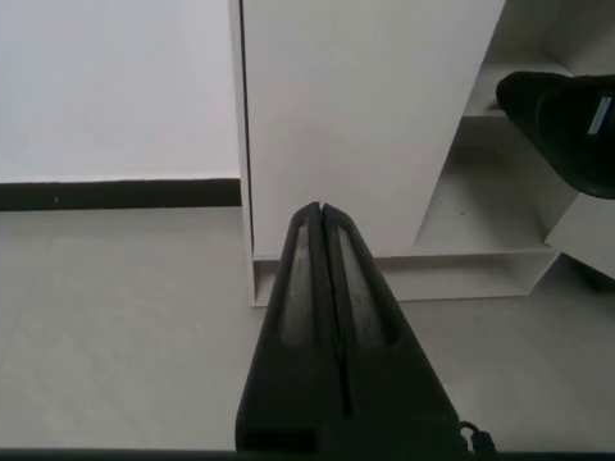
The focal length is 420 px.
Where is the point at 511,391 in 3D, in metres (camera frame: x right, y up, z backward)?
(0.304, -0.240, -0.632)

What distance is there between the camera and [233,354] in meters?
0.628

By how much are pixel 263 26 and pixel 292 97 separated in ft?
0.239

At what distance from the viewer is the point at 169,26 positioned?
0.584 metres

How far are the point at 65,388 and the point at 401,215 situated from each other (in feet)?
1.734

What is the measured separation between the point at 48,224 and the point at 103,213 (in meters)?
0.100

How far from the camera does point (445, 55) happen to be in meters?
0.399

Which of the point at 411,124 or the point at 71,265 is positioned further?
the point at 71,265

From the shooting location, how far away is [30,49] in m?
0.582

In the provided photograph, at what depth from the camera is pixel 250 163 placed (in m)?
0.455

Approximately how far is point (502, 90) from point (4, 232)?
828mm

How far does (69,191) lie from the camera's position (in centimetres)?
73.8

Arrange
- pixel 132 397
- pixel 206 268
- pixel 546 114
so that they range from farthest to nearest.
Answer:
pixel 206 268 → pixel 132 397 → pixel 546 114

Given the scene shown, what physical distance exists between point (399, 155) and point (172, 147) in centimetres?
41.9

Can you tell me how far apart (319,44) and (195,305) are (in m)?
0.458

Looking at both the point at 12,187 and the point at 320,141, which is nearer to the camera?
the point at 320,141

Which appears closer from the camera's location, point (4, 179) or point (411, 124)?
point (411, 124)

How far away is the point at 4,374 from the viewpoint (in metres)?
0.582

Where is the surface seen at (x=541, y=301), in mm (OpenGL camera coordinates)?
(404, -123, -738)

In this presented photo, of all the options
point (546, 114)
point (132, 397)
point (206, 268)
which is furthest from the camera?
point (206, 268)

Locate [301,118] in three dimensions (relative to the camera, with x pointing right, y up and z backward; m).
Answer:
(-0.006, 0.114, -0.426)

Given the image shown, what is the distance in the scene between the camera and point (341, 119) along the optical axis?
0.434m

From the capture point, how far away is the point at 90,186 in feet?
2.419
